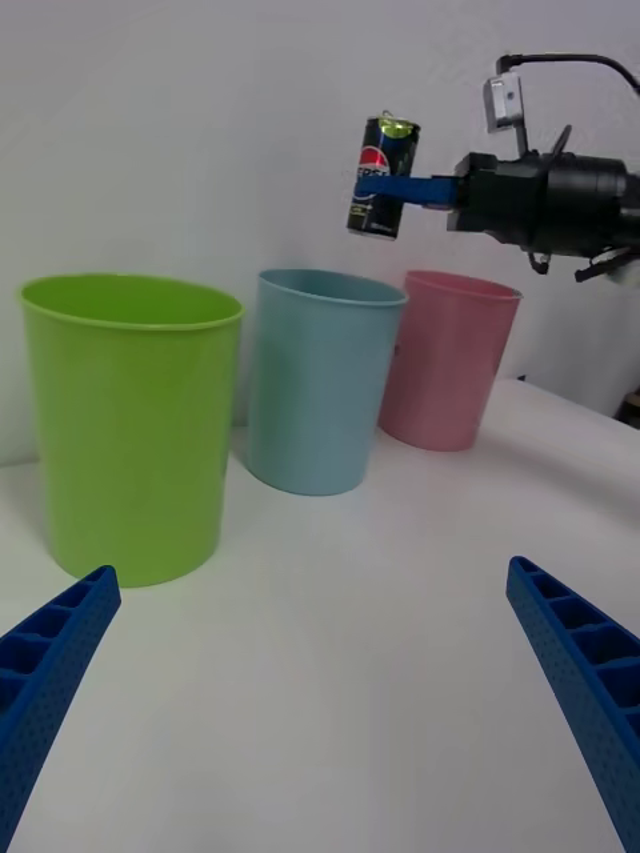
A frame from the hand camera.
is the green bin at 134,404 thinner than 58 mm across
no
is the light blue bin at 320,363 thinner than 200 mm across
yes
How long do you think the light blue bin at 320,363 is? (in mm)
roughly 249 mm
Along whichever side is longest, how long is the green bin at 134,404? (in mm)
roughly 251 mm
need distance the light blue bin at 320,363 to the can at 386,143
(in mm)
roughly 186 mm
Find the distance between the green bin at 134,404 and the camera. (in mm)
roughly 333 mm
